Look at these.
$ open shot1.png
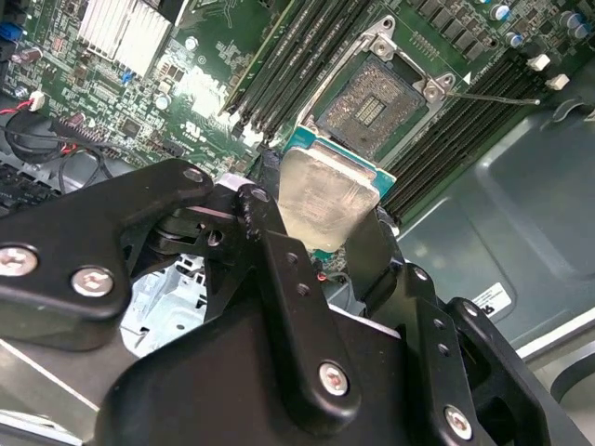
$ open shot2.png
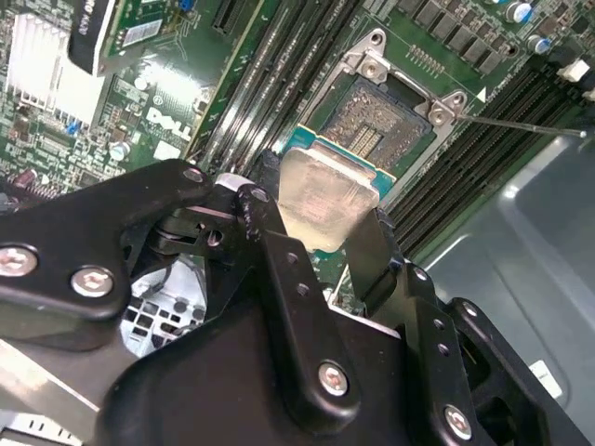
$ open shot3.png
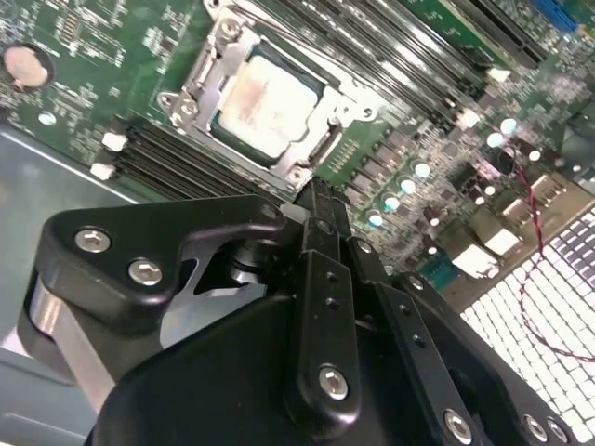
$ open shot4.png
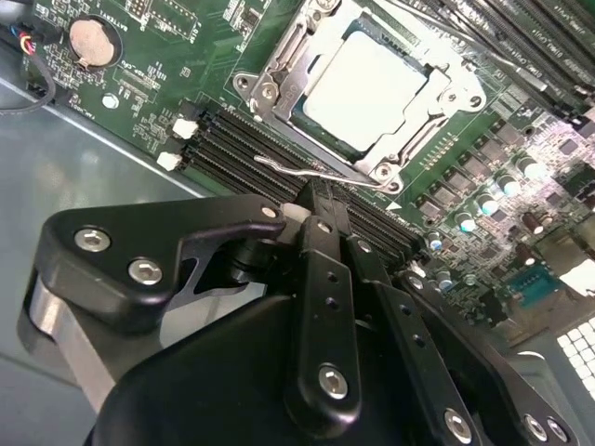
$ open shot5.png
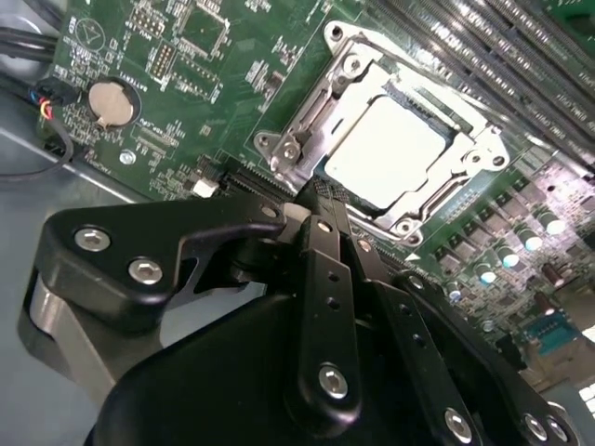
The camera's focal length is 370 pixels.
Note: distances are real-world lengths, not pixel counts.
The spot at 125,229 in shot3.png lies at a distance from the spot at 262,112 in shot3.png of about 0.13 meters.
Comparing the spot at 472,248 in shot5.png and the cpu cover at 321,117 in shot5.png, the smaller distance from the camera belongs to the cpu cover at 321,117 in shot5.png.
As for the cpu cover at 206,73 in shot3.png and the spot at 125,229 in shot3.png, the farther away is the cpu cover at 206,73 in shot3.png.
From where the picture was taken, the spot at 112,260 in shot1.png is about 0.07 meters away.
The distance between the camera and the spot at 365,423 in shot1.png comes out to 0.07 meters.
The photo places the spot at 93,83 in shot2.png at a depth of 0.19 meters.
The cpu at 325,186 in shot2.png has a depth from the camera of 0.14 meters.
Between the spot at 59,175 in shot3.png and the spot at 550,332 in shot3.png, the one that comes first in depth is the spot at 550,332 in shot3.png.
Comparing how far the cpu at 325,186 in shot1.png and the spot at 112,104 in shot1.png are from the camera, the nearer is the cpu at 325,186 in shot1.png.
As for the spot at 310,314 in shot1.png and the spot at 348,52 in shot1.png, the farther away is the spot at 348,52 in shot1.png.
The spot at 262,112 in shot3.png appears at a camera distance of 0.19 meters.
